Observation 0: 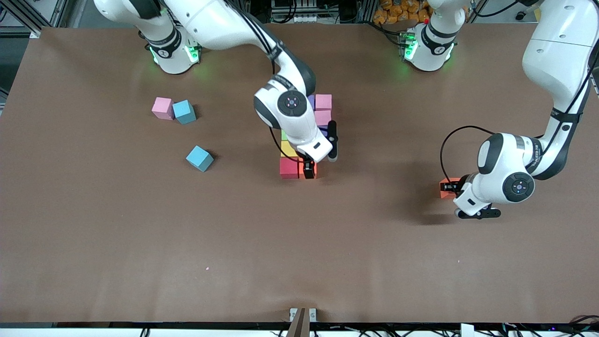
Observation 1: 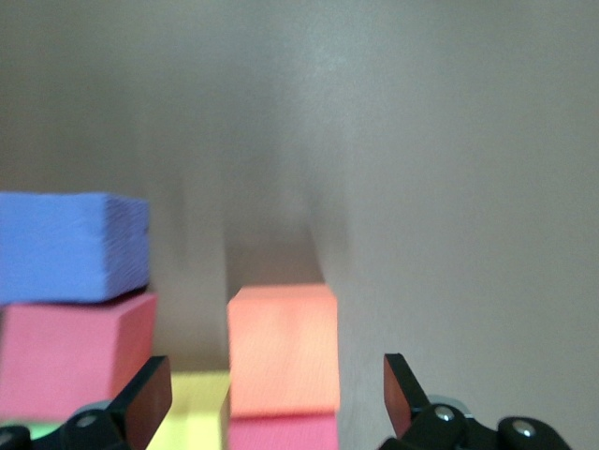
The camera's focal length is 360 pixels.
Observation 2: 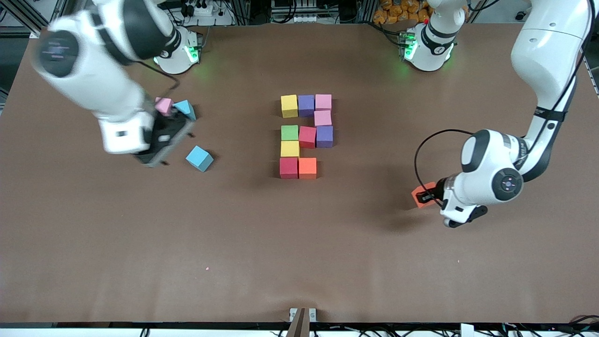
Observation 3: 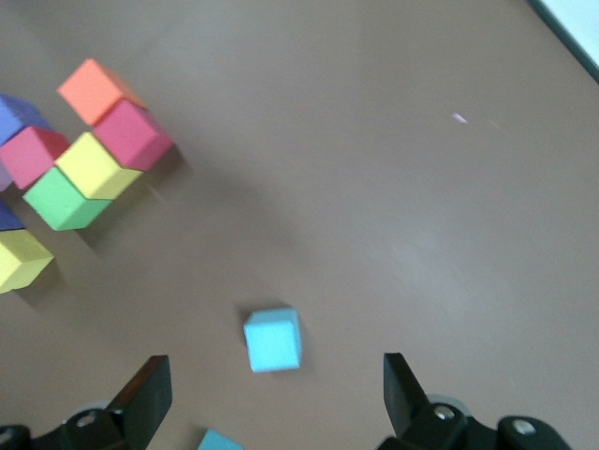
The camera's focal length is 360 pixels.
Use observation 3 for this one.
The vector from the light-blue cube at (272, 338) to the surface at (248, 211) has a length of 175 mm.
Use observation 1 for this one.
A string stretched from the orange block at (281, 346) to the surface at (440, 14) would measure 253 mm.
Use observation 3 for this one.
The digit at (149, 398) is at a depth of 131 mm.
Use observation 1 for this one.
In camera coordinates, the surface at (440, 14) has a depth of 260 mm.
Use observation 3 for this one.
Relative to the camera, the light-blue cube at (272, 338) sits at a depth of 456 mm.
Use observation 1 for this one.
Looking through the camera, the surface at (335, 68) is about 257 mm away.
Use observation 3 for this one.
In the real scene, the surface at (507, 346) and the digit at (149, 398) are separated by 509 mm, point to point.
